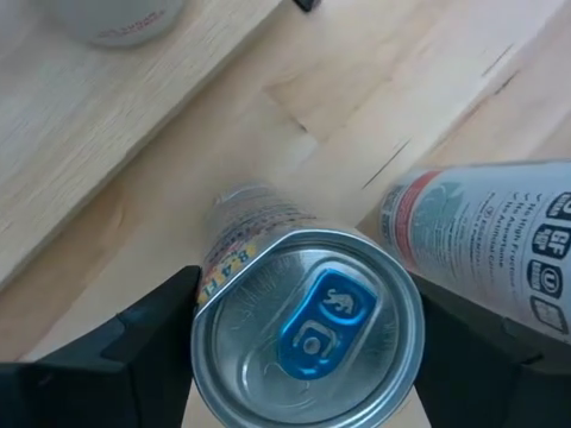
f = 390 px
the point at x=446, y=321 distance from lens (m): 0.08
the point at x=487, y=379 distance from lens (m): 0.07
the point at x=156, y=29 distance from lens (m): 0.16
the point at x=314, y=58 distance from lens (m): 0.21
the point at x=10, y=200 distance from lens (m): 0.16
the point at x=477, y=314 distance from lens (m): 0.08
